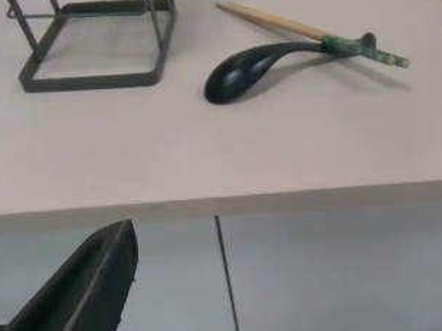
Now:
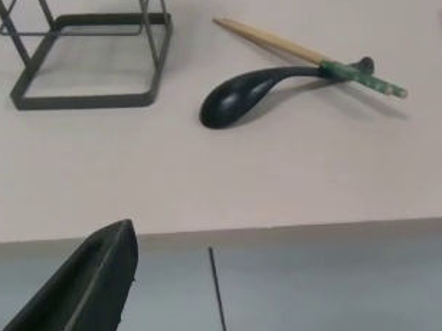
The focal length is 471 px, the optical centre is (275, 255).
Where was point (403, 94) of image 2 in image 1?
[405, 63]
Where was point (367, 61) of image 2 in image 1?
[370, 36]
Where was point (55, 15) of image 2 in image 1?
[61, 3]
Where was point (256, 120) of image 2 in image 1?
[261, 94]
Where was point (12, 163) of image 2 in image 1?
[21, 140]
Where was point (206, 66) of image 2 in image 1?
[210, 47]
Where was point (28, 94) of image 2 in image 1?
[36, 76]
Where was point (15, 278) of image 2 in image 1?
[26, 253]
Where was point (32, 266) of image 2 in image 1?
[42, 240]
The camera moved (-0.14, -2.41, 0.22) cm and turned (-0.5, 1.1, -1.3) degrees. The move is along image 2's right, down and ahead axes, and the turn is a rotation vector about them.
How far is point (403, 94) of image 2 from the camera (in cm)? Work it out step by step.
In image 1: (405, 63)
Lens distortion: small
With the camera's turn undone = (405, 63) rotated by (0.5, -1.1, 1.3) degrees = (400, 62)
Disparity in y = 62 - 94 = -32 px
Pixels from centre = 62 - 255 = -193 px
Depth = (focal length * move down - pixels from centre * move ahead) / disparity = (471 * (-2.41) - (-193) * 0.22) / (-32) = (-1135.11 - (-42.46)) / (-32) = -1092.65 / (-32) = 34.1 cm
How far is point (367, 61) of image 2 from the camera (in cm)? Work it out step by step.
In image 1: (370, 36)
Lens distortion: small
With the camera's turn undone = (370, 36) rotated by (0.5, -1.1, 1.3) degrees = (366, 34)
Disparity in y = 34 - 61 = -27 px
Pixels from centre = 34 - 255 = -221 px
Depth = (focal length * move down - pixels from centre * move ahead) / disparity = (471 * (-2.41) - (-221) * 0.22) / (-27) = (-1135.11 - (-48.62)) / (-27) = -1086.49 / (-27) = 40.2 cm
